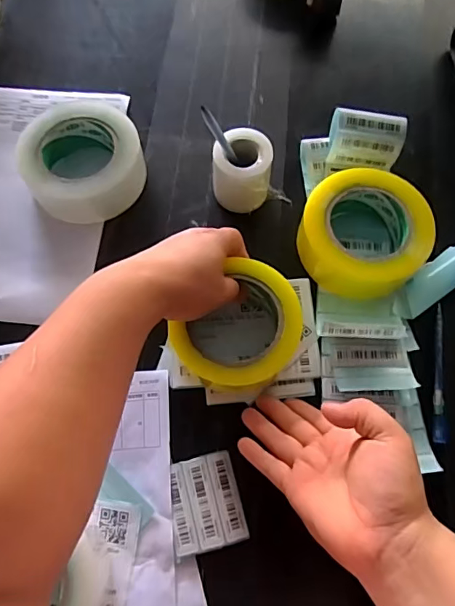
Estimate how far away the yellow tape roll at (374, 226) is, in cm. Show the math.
Endpoints: (297, 233), (436, 233)
Actual span ≈ 13.7 cm
Apparent span = 436 − 297 = 139 px
Focal length ≈ 470 px
Distance = focal length × actual span / apparent span = 470 × 13.7 / 139 = 46.3 cm
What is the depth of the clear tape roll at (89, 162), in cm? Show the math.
Endpoints: (16, 162), (145, 162)
Actual span ≈ 13.7 cm
Apparent span = 145 − 16 = 129 px
Distance = focal length × actual span / apparent span = 470 × 13.7 / 129 = 49.9 cm
